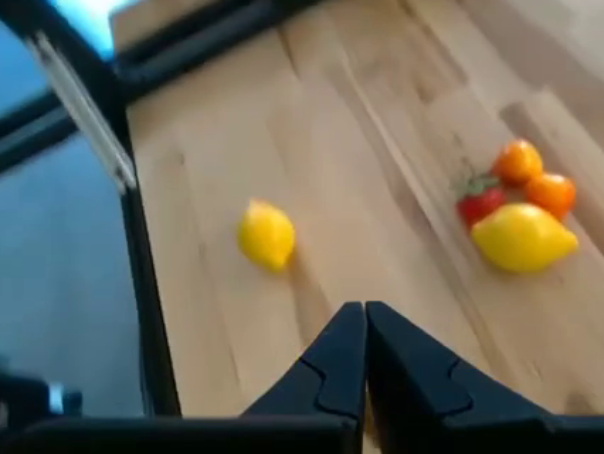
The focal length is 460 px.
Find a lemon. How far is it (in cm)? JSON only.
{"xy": [265, 226], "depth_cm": 34.1}
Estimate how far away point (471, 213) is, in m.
0.313
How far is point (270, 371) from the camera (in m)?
0.331
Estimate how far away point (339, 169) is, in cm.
38.5
